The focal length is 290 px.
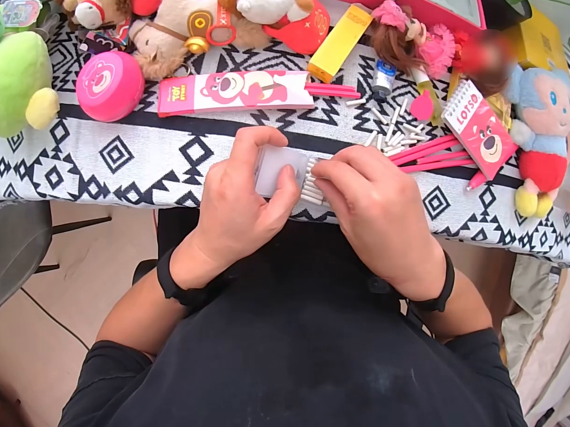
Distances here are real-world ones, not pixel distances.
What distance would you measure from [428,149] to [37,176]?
52.6 cm

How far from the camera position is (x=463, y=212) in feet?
1.155

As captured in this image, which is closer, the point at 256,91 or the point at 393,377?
the point at 393,377

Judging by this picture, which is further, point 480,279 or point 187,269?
point 480,279

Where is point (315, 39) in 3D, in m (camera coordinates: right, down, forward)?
(0.036, -0.198, 0.281)

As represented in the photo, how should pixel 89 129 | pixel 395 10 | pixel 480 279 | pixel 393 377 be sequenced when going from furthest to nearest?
pixel 480 279 → pixel 89 129 → pixel 395 10 → pixel 393 377

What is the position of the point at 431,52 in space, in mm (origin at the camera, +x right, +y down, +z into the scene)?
(189, -208, 292)

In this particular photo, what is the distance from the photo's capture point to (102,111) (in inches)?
9.69

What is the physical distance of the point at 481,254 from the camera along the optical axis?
105.5cm

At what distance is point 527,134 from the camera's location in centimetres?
30.5

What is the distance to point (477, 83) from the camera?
0.294 metres

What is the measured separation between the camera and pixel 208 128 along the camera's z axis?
30.7cm

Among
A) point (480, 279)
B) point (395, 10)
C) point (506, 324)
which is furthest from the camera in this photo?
point (480, 279)

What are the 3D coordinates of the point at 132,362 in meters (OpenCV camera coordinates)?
(-0.176, 0.174, 0.266)

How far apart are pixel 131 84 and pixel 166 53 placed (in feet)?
0.169

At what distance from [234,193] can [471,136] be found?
0.311m

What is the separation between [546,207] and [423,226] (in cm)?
31.2

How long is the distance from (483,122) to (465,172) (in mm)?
78

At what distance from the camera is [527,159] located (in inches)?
12.45

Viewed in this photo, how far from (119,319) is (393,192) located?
1.139 feet

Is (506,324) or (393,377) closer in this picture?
(393,377)

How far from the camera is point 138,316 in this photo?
30.2cm

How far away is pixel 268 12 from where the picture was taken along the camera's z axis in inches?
9.32
